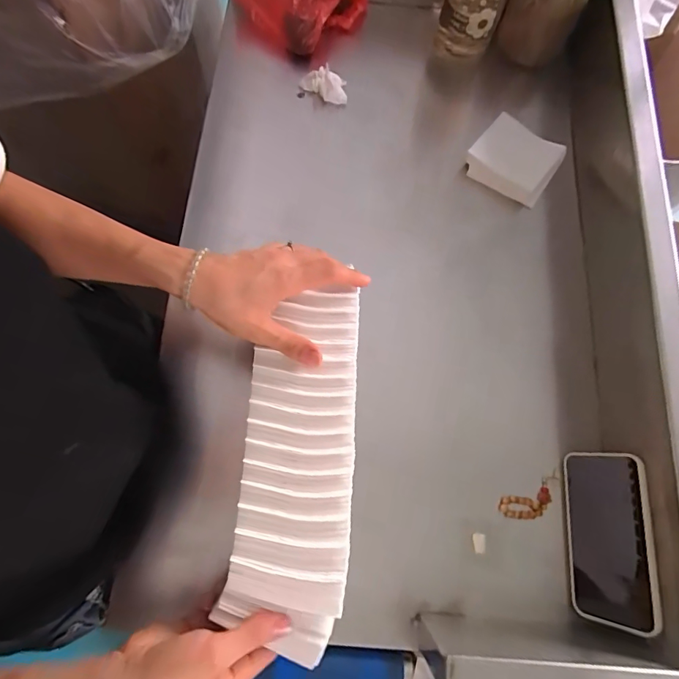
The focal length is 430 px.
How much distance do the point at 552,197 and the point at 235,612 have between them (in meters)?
0.564

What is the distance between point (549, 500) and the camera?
454 mm

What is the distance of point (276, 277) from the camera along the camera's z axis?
375mm

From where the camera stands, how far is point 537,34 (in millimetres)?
578

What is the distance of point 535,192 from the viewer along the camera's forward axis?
535 millimetres

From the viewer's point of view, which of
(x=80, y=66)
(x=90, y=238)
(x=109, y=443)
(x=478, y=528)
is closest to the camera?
(x=109, y=443)

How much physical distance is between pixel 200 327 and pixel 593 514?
0.624 meters

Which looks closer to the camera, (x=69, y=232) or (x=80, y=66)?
(x=69, y=232)

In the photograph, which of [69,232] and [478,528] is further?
[478,528]

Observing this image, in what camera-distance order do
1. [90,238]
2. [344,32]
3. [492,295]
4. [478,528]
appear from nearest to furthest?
[90,238]
[478,528]
[492,295]
[344,32]

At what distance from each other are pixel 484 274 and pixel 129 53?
2.704 feet

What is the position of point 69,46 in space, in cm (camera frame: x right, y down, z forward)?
(-49.1, -53.2, 78.7)

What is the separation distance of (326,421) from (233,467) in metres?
0.403

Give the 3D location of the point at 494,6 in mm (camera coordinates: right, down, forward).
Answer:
(193, -414, 539)

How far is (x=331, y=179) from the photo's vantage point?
61.5cm

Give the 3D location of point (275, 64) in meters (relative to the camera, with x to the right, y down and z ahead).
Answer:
(-0.091, -0.393, 0.618)

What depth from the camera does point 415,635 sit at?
422mm

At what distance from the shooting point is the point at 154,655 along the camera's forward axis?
319 mm

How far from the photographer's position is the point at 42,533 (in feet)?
0.895

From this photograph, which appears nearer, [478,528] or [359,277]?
[359,277]

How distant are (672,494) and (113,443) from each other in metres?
0.486

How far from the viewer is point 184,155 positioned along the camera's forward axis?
1130 mm

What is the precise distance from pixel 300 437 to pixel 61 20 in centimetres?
86.6
